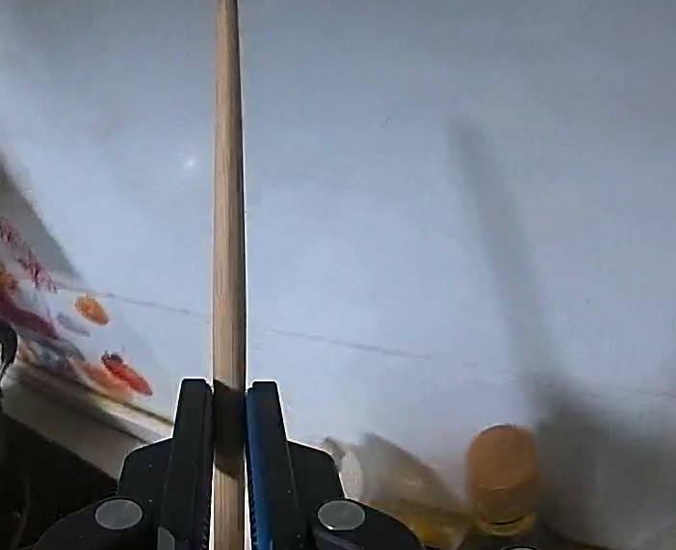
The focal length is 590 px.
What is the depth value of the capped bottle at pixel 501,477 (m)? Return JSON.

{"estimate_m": 0.243}

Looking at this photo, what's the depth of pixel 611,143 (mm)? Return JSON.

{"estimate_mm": 181}

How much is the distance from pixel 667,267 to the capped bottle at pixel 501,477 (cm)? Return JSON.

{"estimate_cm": 11.2}

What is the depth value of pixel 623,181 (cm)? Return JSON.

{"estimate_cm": 18.9}

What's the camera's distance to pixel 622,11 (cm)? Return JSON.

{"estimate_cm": 14.8}

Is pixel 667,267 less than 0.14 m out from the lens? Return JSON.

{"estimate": false}

